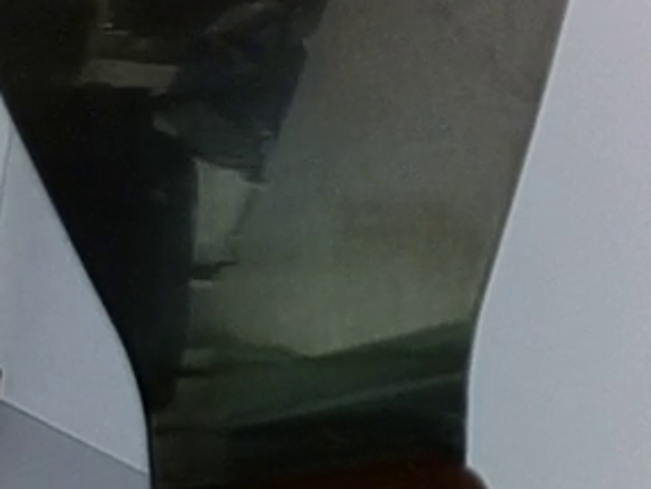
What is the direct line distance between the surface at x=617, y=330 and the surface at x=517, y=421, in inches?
2.9 inches
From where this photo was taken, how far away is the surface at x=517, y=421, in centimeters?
35.9 centimeters
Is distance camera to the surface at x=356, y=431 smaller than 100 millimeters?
Yes
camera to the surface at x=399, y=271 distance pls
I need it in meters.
0.054 meters
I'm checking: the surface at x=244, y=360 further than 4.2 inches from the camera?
No
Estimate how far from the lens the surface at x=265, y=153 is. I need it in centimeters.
4.9 centimeters
